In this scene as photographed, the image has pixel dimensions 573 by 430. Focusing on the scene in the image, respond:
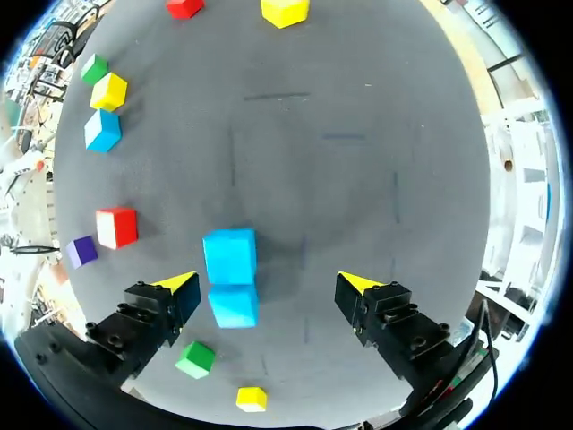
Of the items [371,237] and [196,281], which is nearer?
[196,281]

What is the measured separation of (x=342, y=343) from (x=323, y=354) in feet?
0.078

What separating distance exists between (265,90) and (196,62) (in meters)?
0.076

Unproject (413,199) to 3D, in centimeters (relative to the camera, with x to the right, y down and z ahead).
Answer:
(12.0, -0.8, 13.2)

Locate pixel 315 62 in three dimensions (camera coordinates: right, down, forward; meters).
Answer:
(0.034, -0.122, 0.120)

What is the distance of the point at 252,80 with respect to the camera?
0.124 meters

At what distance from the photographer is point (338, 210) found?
13.5 cm

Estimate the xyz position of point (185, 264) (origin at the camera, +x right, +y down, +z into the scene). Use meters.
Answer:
(-0.075, 0.047, 0.143)

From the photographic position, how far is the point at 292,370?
0.514ft

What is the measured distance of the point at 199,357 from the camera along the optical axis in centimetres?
13.6

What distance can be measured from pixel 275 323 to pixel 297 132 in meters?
0.161

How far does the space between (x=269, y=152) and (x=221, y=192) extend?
45 mm

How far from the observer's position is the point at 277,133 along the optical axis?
0.129 m

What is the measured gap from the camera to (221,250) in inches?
4.34

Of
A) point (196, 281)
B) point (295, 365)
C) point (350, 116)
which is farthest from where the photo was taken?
point (295, 365)

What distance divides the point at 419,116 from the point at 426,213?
0.299 ft

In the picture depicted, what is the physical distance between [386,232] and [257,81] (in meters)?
0.160

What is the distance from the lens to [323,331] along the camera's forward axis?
0.149 metres

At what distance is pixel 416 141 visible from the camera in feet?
0.413

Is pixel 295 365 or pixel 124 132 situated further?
pixel 295 365

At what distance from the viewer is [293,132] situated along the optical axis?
12.9cm

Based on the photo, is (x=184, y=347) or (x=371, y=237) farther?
(x=184, y=347)

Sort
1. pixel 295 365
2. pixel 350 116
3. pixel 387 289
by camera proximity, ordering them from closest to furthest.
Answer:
pixel 387 289 → pixel 350 116 → pixel 295 365
